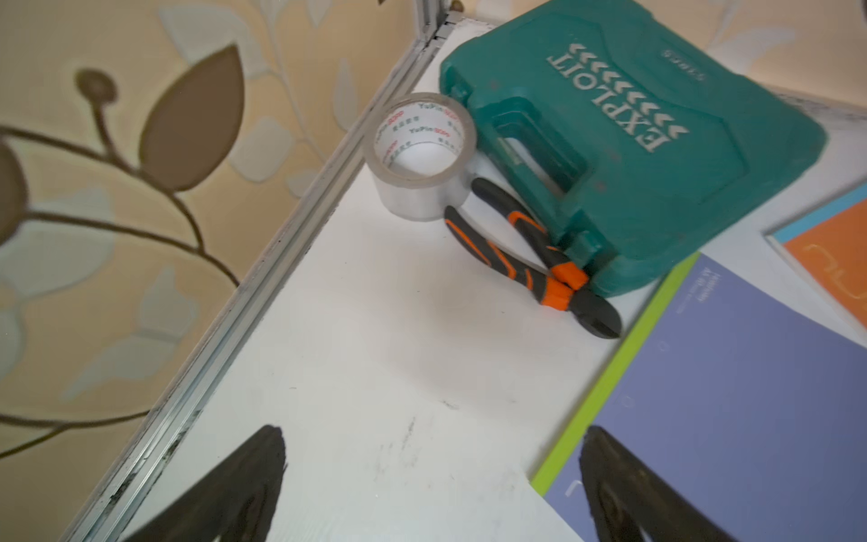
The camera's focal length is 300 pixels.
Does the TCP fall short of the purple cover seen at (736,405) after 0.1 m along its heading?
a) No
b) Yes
a
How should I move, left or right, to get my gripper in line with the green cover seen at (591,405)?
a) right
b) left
a
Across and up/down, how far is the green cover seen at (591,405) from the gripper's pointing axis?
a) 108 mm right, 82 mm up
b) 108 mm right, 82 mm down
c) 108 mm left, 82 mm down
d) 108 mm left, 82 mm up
b
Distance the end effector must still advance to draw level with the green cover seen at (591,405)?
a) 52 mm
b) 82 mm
b
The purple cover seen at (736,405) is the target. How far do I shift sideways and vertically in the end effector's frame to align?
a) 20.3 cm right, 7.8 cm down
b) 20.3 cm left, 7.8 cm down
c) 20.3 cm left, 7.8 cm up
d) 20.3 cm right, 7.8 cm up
a
